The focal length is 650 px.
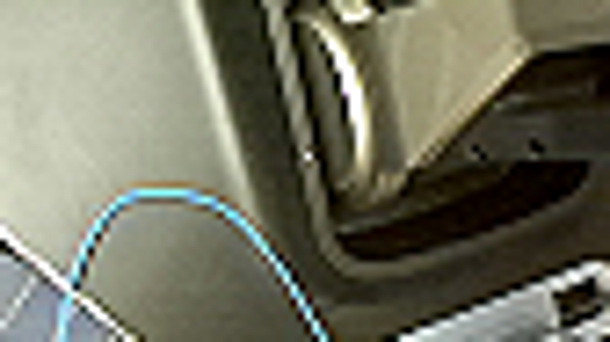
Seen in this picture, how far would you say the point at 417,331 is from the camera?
420mm

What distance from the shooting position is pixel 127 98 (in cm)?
36.2

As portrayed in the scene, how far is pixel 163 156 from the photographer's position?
0.37m

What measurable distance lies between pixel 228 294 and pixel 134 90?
12.9 cm

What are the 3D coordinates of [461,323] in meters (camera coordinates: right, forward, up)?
(0.101, 0.429, -0.099)

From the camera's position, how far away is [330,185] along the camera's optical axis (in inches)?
14.56

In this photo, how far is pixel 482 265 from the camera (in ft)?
1.44

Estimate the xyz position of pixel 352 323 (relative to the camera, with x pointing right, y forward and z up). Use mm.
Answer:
(29, 404, -95)

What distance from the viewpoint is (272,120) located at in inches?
14.40

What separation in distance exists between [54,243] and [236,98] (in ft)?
0.42

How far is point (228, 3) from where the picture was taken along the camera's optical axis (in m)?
0.37

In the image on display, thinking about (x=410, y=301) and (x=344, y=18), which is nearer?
(x=344, y=18)

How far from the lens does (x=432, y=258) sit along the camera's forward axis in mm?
398

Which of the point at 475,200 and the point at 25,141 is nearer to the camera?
the point at 25,141

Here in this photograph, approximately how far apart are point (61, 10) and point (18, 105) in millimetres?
57

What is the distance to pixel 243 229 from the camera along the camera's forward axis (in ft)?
1.25

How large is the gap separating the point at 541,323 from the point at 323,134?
0.21m

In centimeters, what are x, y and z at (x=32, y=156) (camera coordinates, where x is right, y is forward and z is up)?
(-14.7, 34.3, 0.8)

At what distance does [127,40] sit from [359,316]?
21.6 centimetres

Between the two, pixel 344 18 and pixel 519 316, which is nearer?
pixel 344 18

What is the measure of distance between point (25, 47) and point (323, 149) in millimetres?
170
